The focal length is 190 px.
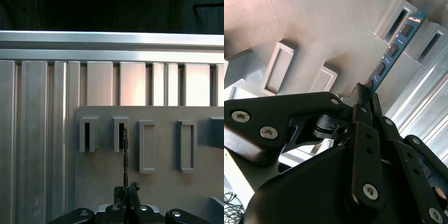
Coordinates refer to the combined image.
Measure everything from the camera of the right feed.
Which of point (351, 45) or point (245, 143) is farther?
point (351, 45)

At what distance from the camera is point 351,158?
0.079m

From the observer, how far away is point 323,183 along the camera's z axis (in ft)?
0.228

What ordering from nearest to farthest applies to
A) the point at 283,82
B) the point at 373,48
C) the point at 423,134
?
the point at 373,48 < the point at 283,82 < the point at 423,134

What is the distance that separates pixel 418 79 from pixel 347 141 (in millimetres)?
149

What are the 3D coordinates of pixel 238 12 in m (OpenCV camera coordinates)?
(-0.091, -0.093, 0.185)

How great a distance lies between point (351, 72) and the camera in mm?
204

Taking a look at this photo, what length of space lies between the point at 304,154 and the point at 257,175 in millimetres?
207

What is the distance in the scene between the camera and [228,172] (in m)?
0.079

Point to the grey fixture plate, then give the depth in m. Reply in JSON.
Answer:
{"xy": [307, 25], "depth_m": 0.185}

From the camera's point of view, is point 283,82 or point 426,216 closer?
point 426,216

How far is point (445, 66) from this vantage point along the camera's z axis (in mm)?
198

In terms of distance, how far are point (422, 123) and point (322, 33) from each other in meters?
0.157

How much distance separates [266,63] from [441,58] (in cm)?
18.3

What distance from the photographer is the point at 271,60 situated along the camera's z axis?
0.639 feet

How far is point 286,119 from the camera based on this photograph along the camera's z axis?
0.089m

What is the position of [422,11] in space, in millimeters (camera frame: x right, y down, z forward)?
(80, -93, 171)

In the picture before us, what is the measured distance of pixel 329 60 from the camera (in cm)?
20.0
